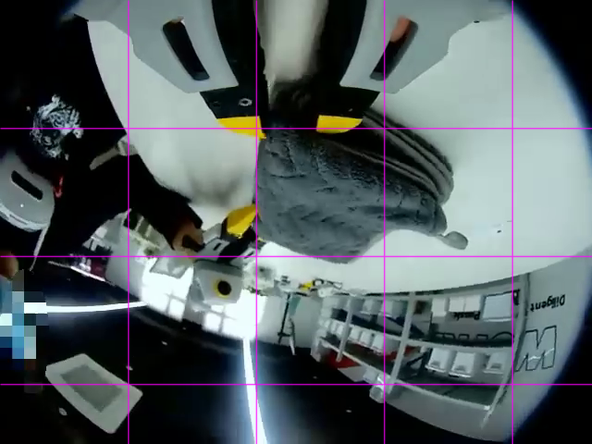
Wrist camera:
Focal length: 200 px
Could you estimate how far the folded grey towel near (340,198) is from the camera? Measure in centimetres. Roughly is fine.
13 cm

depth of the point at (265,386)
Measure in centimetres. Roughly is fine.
292 cm

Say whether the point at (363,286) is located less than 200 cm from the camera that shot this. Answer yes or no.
Yes

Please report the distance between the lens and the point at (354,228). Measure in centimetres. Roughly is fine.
18 cm

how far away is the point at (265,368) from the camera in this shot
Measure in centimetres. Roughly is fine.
375 cm

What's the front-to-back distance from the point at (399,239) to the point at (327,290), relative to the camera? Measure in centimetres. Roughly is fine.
81 cm

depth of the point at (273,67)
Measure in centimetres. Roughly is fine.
10 cm

